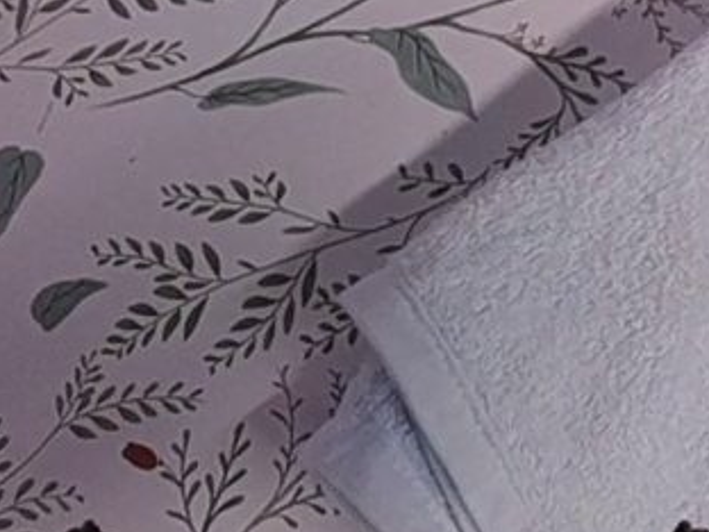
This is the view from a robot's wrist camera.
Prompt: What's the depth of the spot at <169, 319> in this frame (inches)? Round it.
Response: 8 in.

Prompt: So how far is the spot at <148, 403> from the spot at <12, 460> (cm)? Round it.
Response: 4 cm.

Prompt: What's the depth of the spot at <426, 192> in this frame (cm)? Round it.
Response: 21 cm.

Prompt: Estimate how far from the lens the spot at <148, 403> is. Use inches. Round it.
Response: 8 in.

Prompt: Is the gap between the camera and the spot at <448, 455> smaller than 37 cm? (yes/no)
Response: Yes.

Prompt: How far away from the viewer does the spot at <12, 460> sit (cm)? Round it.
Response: 20 cm.

